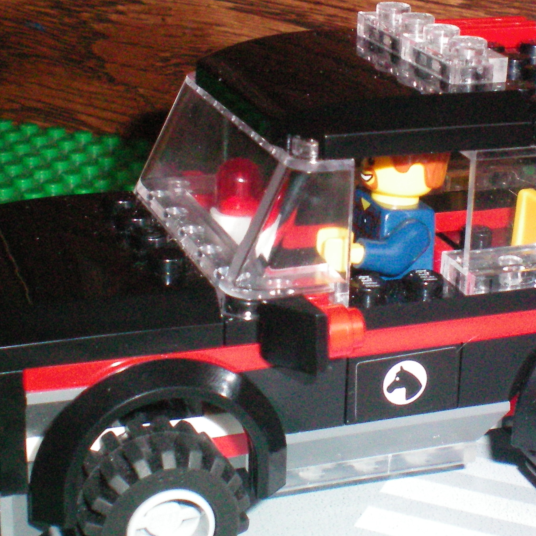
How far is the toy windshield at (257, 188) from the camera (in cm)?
19.0
